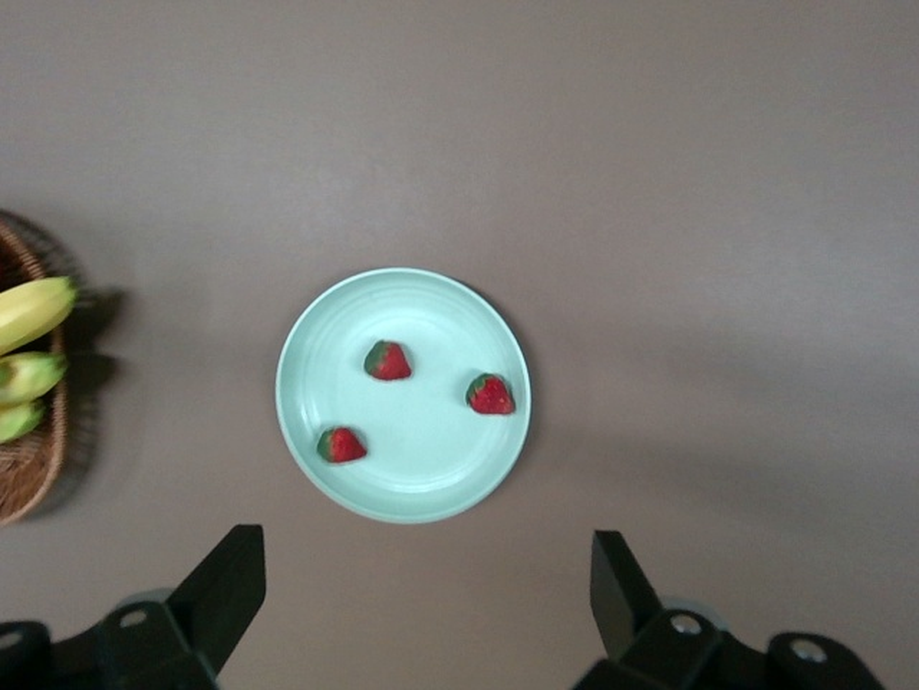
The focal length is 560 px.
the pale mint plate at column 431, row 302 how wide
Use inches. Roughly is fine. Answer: I'd estimate 8in.
